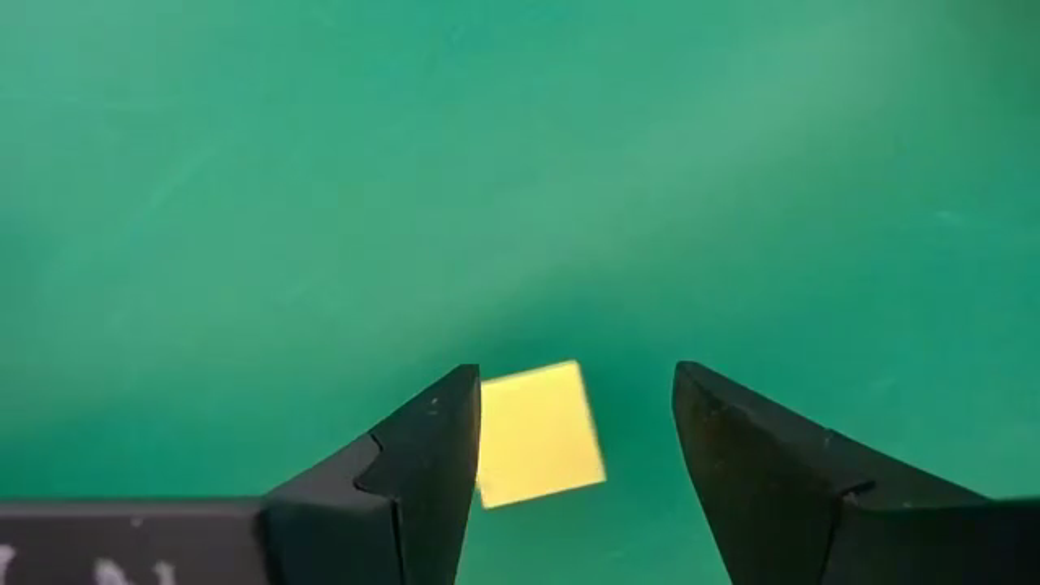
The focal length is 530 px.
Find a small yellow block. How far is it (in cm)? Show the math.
Location: (540, 446)
Opposite edges: (516, 373), (545, 495)
Size in pixels = sqrt((545 - 516)^2 + (495 - 373)^2) = 125 px
Actual size: about 3.1 cm
Depth = focal length * actual size / size in pixels = 530 * 3.1 / 125 = 13.1 cm
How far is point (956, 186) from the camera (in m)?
0.142
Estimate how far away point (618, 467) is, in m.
0.141
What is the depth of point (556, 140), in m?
0.145
